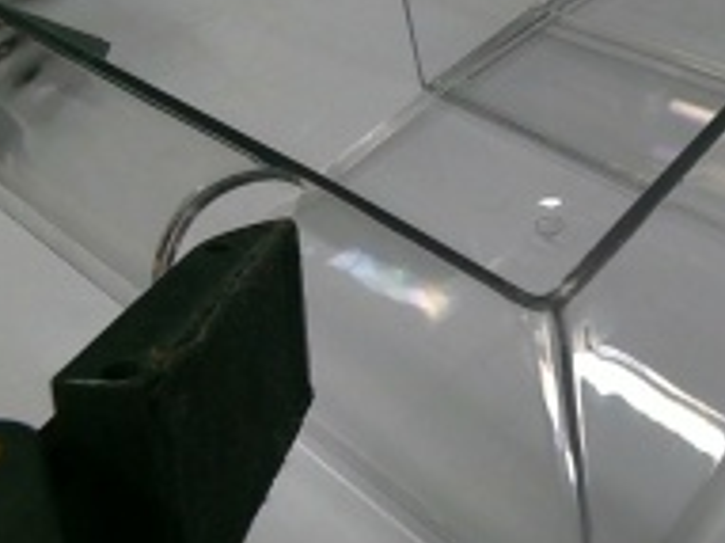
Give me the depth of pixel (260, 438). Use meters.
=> About 0.089 meters
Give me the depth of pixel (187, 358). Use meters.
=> About 0.074 meters
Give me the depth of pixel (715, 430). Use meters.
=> About 0.162 meters
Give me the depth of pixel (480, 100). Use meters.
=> About 0.256 meters
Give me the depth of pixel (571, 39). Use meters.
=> About 0.266 meters
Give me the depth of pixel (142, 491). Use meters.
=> About 0.072 meters
